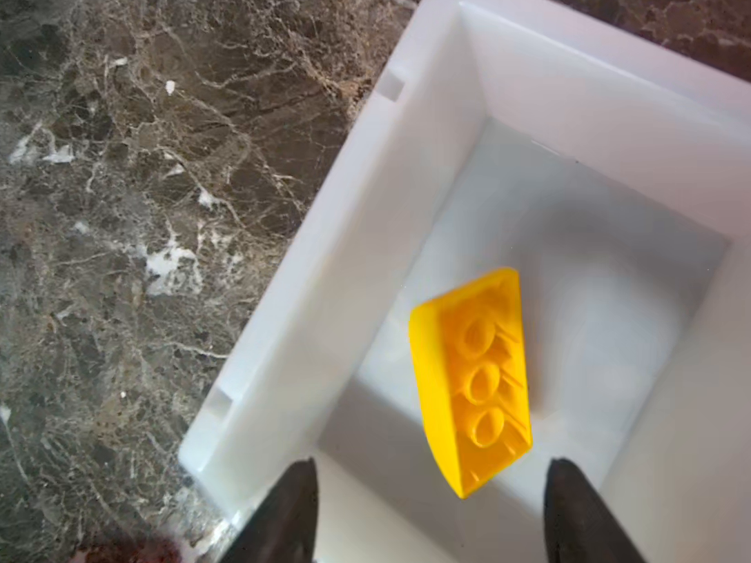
From the hand's current position, the yellow lego is to the right.
The axial distance from the jaws to the yellow lego is 4 cm.
